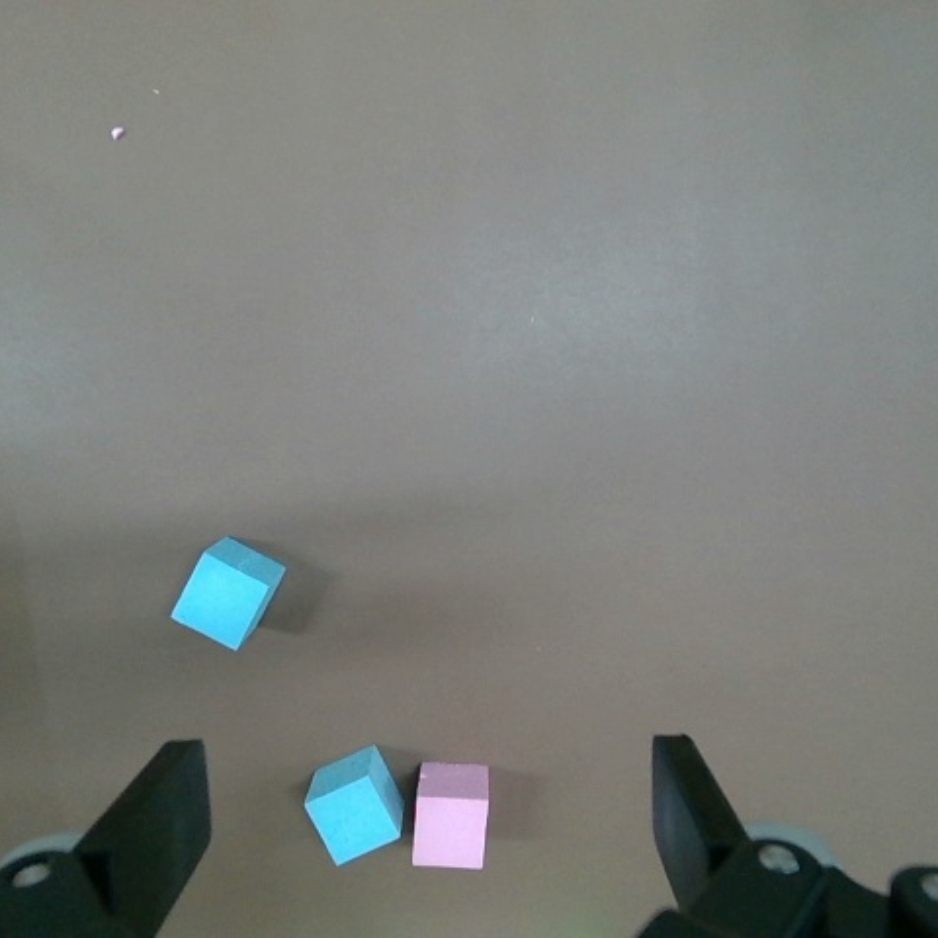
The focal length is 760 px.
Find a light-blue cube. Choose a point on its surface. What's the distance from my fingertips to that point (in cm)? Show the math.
Where the fingertips would meet: at (431, 747), depth ≈ 16.4 cm
Light-blue cube: at (231, 587), depth ≈ 59.2 cm
Forward = object depth − fingertip depth = 59.2 − 16.4 = 42.8 cm
Right of the fingertips ≈ -18.5 cm
Down from the fingertips ≈ 3.1 cm
Total distance = √(forward² + right² + down²) = √(42.8² + (-18.5)² + 3.1²) = 46.7 cm
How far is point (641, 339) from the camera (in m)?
0.631
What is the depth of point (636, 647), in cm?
66.3
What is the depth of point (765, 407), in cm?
63.9
